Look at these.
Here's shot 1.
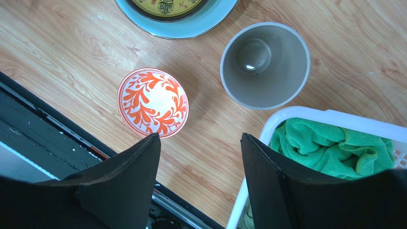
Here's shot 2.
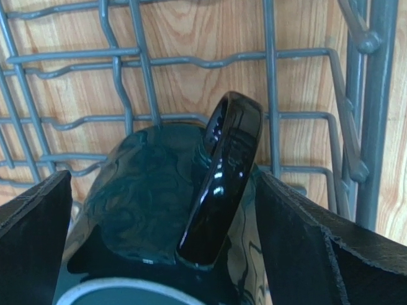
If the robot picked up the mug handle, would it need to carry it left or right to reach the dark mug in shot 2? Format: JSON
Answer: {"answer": "left"}
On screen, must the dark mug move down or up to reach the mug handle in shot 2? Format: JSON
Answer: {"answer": "up"}
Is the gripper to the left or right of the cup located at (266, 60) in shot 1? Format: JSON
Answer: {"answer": "left"}
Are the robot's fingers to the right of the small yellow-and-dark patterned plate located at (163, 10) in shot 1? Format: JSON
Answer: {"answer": true}
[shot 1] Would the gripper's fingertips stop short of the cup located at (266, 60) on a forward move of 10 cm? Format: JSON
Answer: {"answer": true}
